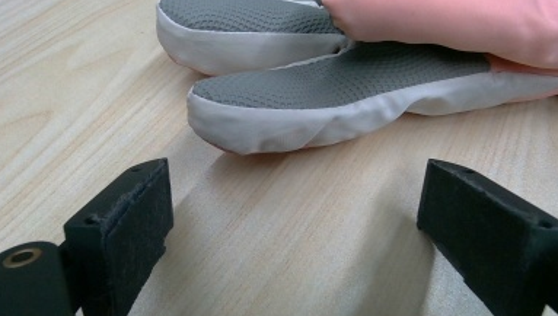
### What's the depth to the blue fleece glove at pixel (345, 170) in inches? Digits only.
not in the image

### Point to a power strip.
not in the image

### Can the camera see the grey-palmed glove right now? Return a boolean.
true

